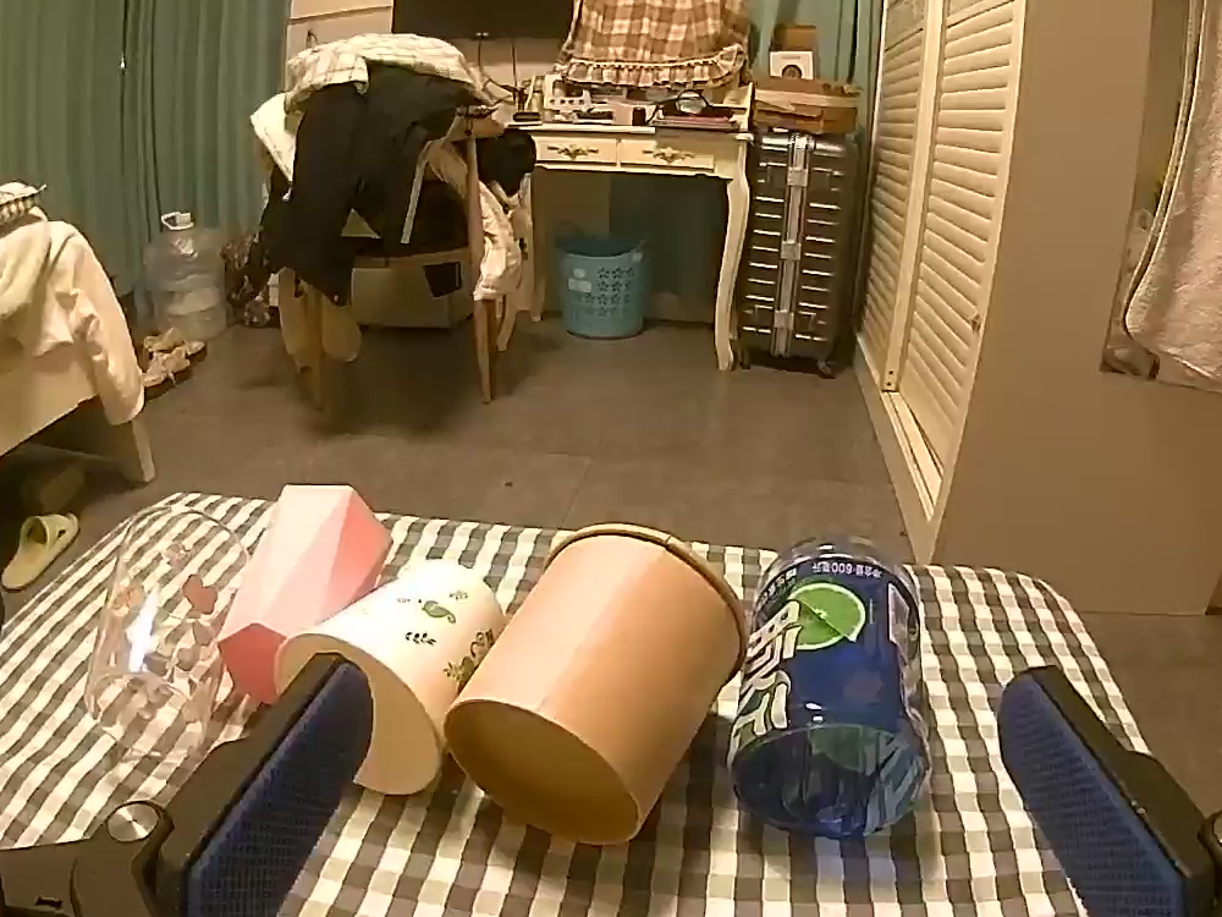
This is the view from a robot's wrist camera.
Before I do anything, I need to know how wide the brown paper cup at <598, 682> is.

71 millimetres

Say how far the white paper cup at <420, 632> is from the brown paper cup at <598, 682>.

74 millimetres

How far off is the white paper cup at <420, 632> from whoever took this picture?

250 millimetres

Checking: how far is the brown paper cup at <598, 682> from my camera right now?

219 millimetres

